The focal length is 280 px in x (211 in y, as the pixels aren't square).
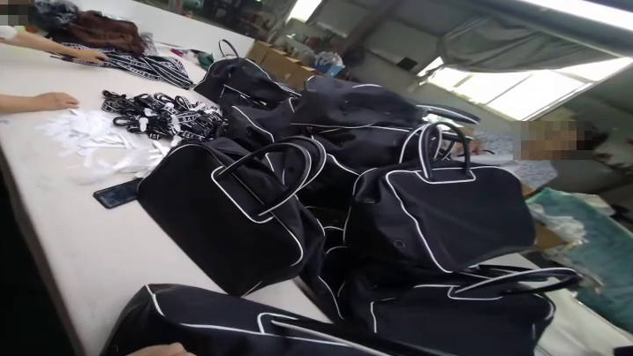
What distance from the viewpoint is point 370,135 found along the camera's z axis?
2.695ft

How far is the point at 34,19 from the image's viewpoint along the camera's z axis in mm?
960

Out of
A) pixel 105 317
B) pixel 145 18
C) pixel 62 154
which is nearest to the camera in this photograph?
pixel 105 317

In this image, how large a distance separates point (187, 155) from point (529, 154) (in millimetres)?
2017

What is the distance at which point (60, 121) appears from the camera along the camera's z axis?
0.683 meters

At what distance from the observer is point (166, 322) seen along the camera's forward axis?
0.860ft

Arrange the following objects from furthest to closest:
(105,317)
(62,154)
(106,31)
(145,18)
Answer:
(145,18)
(106,31)
(62,154)
(105,317)

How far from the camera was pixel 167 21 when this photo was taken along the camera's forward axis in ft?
5.500

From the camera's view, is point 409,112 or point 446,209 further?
point 409,112

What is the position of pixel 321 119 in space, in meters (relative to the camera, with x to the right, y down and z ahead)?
(0.006, -0.215, 0.808)

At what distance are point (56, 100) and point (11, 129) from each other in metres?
0.217

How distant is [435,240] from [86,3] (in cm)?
211.9

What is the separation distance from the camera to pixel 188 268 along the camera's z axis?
599mm

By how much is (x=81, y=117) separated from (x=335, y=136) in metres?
0.884

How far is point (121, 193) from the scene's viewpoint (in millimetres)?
628

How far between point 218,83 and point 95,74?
2.054 feet

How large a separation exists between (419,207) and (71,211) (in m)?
0.780

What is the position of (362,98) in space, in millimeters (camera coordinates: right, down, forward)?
(109, -281, 811)

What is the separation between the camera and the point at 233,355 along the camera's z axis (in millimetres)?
272

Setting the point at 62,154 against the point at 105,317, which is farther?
the point at 62,154

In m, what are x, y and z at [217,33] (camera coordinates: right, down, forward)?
(-0.733, -1.467, 1.949)

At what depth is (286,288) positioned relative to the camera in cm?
75.7
